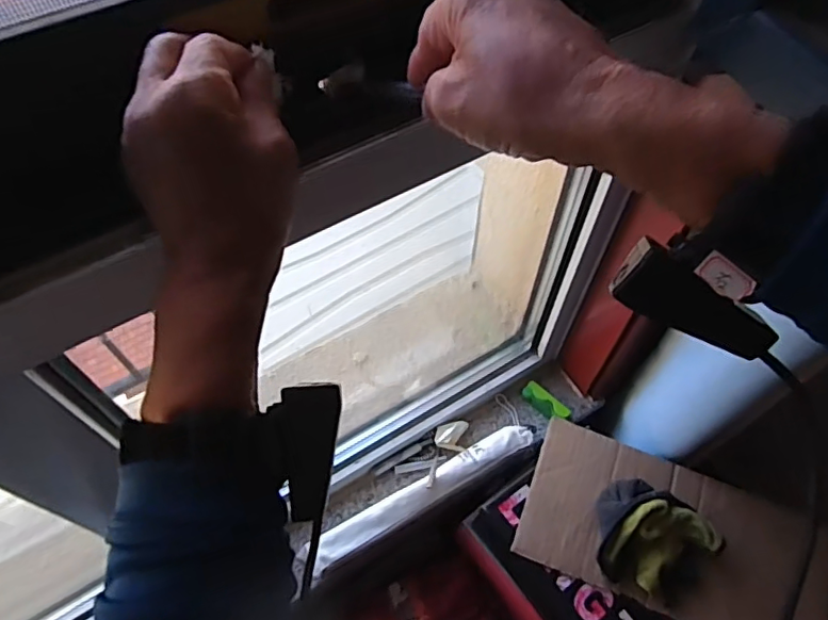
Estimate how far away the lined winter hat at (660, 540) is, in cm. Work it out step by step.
Edges: (600, 495), (695, 580)
Physical size ~ 15.2 cm
Size in pixels = sqrt((695 - 600)**2 + (580 - 495)**2) = 127 px
Focal length ~ 600 px
Depth = focal length * physical size / size in pixels = 600 * 15.2 / 127 = 71.8 cm
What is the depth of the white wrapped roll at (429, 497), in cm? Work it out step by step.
Edges: (315, 563), (533, 428)
Physical size ~ 34.8 cm
Size in pixels = sqrt((533 - 315)**2 + (563 - 428)**2) = 256 px
Depth = focal length * physical size / size in pixels = 600 * 34.8 / 256 = 81.6 cm
